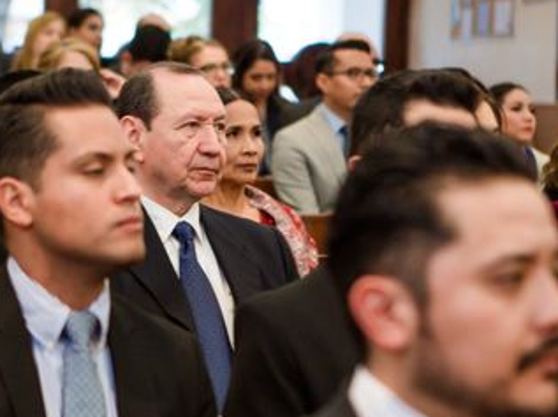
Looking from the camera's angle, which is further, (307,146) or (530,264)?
(307,146)

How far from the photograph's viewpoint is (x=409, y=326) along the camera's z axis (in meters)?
1.93

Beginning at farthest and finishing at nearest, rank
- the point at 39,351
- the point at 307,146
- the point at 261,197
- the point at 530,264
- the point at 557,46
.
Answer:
1. the point at 557,46
2. the point at 307,146
3. the point at 261,197
4. the point at 39,351
5. the point at 530,264

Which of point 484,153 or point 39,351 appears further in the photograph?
point 39,351

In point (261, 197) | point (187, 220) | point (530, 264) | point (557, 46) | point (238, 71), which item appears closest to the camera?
point (530, 264)

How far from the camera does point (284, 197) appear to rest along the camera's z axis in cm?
737

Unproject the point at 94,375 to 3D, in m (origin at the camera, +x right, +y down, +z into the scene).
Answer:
(-0.28, 0.25, 2.89)

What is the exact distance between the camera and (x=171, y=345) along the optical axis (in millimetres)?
2985

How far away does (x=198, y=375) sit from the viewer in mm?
2998

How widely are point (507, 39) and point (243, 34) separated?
229 centimetres

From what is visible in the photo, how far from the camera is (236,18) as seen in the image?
15111mm

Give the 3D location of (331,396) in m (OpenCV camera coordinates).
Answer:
(0.08, 0.29, 2.93)

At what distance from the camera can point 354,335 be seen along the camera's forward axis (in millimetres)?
2072

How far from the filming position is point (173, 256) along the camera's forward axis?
4.18 metres

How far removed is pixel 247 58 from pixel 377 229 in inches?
279

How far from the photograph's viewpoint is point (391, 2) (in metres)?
15.6

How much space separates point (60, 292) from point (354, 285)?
1056mm

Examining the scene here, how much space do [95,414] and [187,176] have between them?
1533 millimetres

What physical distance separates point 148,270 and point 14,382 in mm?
1183

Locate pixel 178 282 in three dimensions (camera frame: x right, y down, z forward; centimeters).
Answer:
(-21, 16, 402)

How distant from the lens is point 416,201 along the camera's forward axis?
1.96 meters

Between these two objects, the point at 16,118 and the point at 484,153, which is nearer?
the point at 484,153

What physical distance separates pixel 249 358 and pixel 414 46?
12723 millimetres
